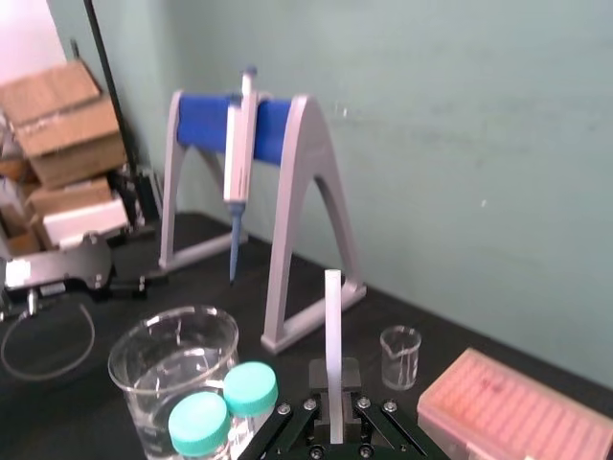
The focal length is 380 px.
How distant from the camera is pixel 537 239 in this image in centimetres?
60.9

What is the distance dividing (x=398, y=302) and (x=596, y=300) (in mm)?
331

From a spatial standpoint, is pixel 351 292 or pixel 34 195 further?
pixel 34 195

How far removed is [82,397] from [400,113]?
0.653 m

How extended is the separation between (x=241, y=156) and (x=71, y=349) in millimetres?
319

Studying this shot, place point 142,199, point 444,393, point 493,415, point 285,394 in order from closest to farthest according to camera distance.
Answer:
point 493,415, point 444,393, point 285,394, point 142,199

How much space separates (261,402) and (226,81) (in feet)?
3.345

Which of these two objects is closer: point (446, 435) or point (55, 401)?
point (446, 435)

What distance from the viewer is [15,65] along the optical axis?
1.991 metres

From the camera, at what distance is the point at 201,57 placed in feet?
3.645

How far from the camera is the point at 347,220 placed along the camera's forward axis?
459mm

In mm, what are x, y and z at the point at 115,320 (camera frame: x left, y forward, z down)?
(264, 507, 114)

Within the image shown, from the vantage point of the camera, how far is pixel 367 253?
2.966 feet

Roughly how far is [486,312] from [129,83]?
1581 millimetres

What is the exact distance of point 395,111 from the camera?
71.5 cm

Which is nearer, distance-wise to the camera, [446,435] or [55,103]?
[446,435]

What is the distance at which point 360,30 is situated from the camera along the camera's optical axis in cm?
70.7

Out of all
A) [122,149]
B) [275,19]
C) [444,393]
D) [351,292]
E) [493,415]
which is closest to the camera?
[493,415]

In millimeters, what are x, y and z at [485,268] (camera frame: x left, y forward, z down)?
(-323, 694, 60)

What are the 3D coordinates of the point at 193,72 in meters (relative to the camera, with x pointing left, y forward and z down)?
(0.363, 1.171, -0.512)

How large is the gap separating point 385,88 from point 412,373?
0.539 meters

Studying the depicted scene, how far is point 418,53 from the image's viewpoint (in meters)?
0.644

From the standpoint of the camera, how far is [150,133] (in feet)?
5.169
